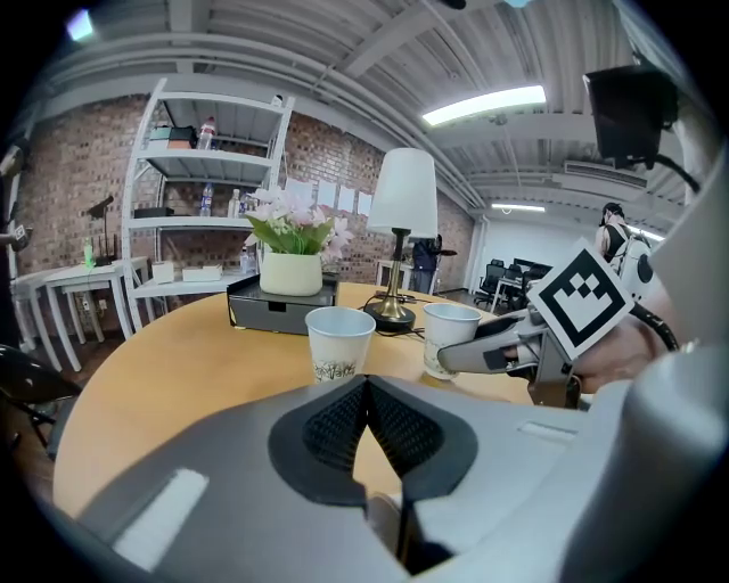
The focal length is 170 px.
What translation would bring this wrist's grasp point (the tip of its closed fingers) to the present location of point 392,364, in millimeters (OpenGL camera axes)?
(37, -59, -136)

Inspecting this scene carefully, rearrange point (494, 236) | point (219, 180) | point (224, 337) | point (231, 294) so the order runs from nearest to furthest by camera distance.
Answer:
point (224, 337) → point (231, 294) → point (219, 180) → point (494, 236)

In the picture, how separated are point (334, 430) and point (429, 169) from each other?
409 millimetres

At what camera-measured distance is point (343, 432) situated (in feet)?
0.238

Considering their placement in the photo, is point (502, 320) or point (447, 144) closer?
point (502, 320)

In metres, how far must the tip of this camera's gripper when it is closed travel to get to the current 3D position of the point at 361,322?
0.096

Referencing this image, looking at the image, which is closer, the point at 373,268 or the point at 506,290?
the point at 373,268

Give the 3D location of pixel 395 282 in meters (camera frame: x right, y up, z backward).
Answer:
(0.075, 0.018, -0.387)

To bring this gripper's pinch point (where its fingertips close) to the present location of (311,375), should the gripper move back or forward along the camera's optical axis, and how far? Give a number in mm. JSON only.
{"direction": "forward", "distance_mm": 95}

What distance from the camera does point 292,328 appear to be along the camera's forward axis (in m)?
0.288

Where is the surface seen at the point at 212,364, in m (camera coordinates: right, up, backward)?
(-0.204, -0.101, -0.178)

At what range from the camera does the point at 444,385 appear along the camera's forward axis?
20.6 centimetres

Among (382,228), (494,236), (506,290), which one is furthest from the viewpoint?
(494,236)

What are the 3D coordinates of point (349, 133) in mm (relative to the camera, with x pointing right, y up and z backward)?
(-169, 1950, -1680)

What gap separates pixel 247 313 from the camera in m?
0.272

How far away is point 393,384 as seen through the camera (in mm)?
87

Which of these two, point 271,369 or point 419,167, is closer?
point 271,369

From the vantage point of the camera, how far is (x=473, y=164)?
2.590 metres

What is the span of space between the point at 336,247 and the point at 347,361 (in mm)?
267

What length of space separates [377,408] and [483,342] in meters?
0.123

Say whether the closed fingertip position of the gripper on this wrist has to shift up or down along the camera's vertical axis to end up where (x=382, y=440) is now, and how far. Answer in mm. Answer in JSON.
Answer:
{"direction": "down", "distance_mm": 33}

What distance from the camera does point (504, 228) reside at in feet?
12.578

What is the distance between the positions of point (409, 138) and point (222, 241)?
2.535m

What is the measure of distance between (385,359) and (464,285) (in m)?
5.836

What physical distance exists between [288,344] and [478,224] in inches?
233.62

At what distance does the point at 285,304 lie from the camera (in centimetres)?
28.1

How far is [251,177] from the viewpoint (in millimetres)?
1126
